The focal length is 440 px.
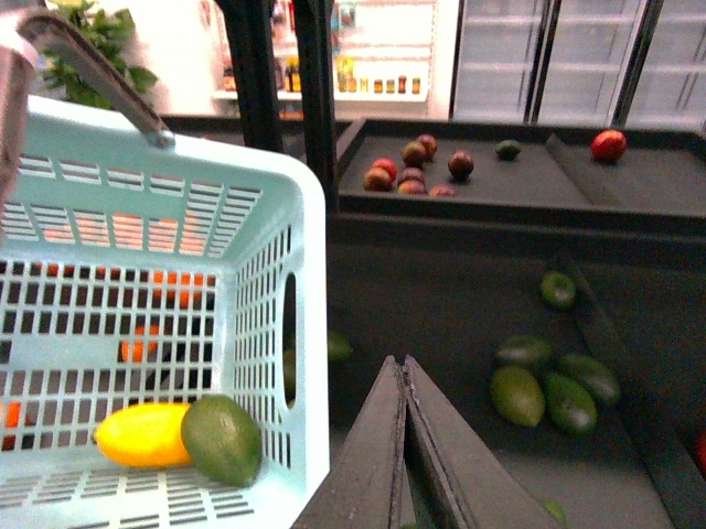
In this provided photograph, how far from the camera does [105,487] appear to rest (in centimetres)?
6.8

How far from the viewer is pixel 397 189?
1.151m

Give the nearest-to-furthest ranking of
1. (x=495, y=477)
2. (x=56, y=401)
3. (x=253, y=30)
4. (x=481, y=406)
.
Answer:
(x=495, y=477), (x=56, y=401), (x=481, y=406), (x=253, y=30)

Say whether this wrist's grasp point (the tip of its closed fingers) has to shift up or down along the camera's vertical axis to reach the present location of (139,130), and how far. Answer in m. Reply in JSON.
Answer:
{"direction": "up", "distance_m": 0.110}

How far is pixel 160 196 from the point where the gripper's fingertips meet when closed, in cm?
30.4

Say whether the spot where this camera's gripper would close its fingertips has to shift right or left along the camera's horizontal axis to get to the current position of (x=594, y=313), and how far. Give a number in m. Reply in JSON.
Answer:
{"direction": "right", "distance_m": 0.400}

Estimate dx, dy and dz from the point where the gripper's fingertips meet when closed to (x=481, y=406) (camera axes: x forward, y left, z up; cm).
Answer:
(50.7, -17.0, -16.6)

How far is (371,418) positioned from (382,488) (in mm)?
16

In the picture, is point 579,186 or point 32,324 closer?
point 32,324

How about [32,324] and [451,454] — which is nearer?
[451,454]

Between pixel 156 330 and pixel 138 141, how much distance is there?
23.9 cm

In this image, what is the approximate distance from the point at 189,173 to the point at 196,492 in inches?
9.69

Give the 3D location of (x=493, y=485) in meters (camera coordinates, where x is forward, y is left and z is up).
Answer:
(0.063, -0.020, -0.031)

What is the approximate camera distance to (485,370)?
66.4cm

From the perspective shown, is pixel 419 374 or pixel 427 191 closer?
pixel 419 374

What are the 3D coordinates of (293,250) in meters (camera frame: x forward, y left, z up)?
(0.344, 0.046, 0.015)

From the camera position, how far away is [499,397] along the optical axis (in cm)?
59.4

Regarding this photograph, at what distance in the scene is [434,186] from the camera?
117.7cm

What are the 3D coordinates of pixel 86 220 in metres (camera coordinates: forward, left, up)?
(0.374, 0.229, 0.042)

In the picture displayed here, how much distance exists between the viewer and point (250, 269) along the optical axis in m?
0.443

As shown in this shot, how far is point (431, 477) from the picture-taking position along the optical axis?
0.226 feet

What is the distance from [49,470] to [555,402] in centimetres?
62.4

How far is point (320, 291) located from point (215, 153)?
125 millimetres

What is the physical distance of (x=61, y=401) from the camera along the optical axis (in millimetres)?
422

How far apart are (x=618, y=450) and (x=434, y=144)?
4.452 ft

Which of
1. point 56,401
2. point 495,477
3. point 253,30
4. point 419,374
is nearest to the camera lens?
point 495,477

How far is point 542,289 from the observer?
821mm
